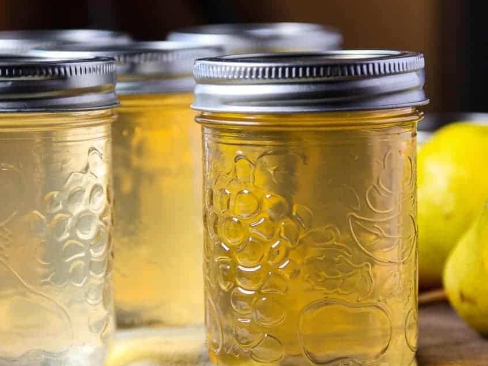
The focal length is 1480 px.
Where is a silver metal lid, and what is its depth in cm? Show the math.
Location: (310, 82)
Endpoints: (196, 85), (423, 78)
Apparent size = sqrt((423 - 196)**2 + (85 - 78)**2) = 227 px
Physical size ~ 6.8 cm
Depth = focal length * physical size / apparent size = 1480 * 6.8 / 227 = 44.3 cm
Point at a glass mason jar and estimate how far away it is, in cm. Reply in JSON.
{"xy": [310, 217], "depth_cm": 45.2}
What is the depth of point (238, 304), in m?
0.467
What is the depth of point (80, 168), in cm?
47.9
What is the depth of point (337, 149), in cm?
44.9
